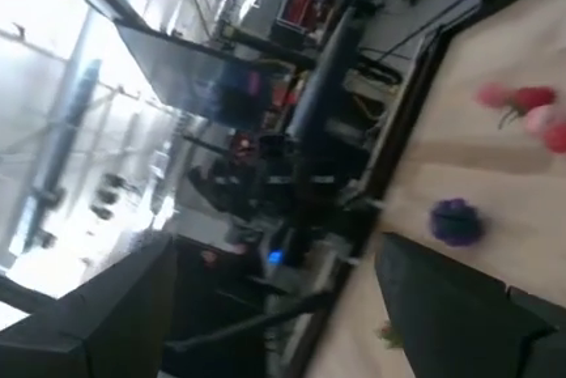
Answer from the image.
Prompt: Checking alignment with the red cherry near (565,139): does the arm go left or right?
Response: right

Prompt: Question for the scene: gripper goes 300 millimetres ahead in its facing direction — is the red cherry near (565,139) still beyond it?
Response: no

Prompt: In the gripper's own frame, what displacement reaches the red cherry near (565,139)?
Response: right 246 millimetres, down 33 millimetres, forward 225 millimetres

